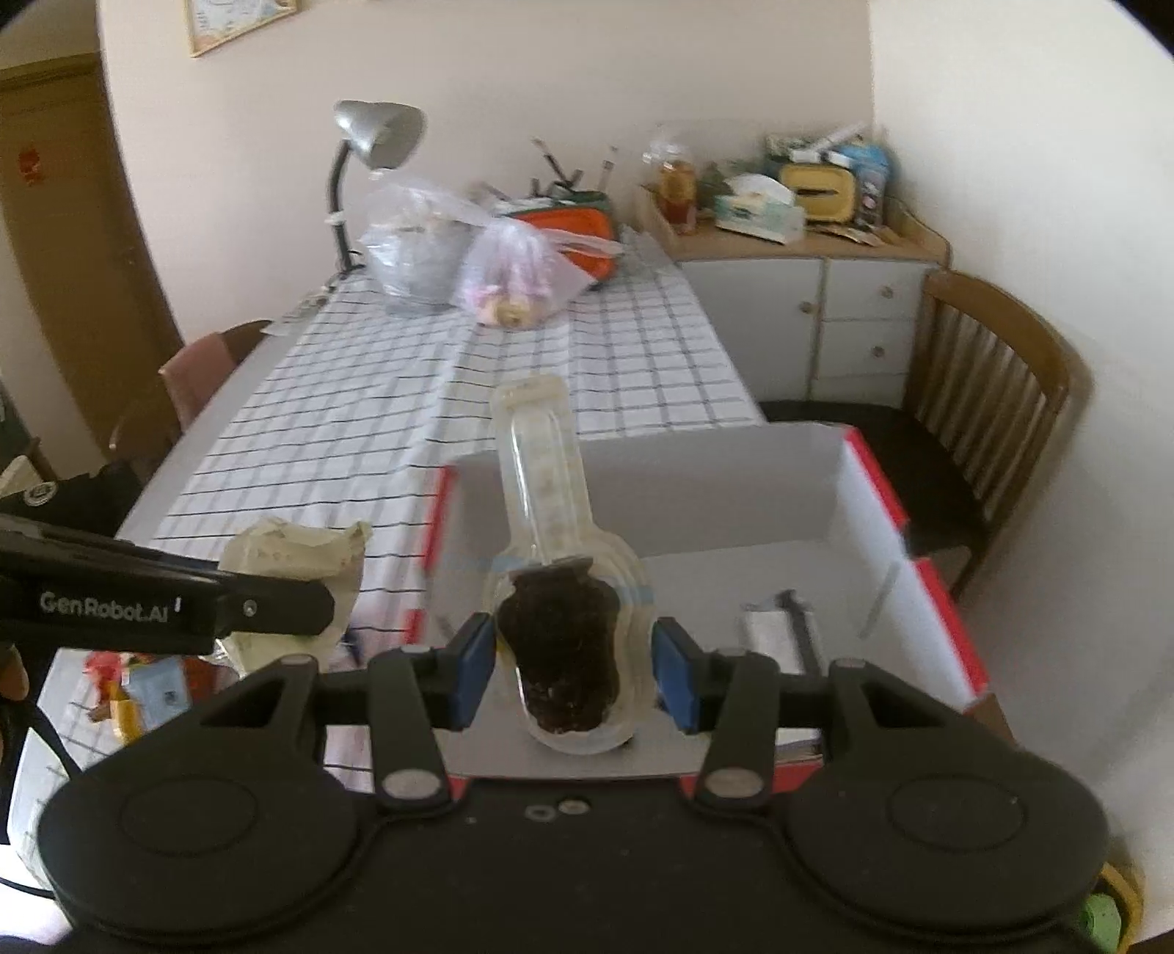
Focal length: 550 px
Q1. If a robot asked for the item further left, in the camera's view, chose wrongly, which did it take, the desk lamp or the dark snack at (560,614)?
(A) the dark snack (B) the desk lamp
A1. A

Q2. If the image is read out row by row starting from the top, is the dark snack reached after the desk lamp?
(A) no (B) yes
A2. B

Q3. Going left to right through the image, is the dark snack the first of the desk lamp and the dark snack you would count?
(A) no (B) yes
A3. A

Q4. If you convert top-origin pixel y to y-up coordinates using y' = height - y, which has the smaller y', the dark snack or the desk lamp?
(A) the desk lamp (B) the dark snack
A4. B

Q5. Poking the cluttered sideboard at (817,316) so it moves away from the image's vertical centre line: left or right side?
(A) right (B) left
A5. B

